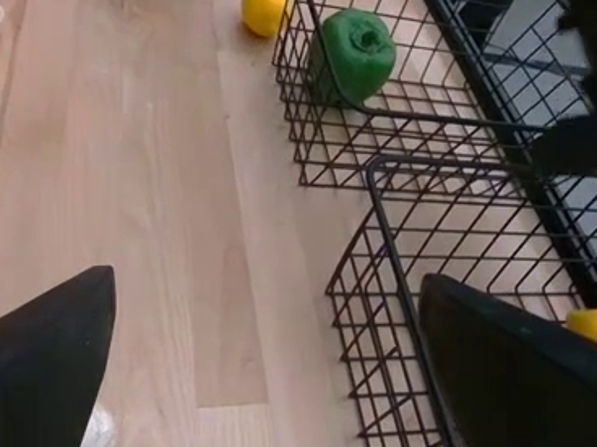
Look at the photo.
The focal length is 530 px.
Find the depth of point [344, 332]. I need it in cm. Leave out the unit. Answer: 39.2
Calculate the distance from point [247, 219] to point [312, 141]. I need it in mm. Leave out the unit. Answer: 112
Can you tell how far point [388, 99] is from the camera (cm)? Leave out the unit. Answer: 56.9
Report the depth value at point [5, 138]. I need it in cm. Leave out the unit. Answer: 37.9
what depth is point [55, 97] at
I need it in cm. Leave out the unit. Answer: 41.7
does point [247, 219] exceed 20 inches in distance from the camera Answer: Nope.
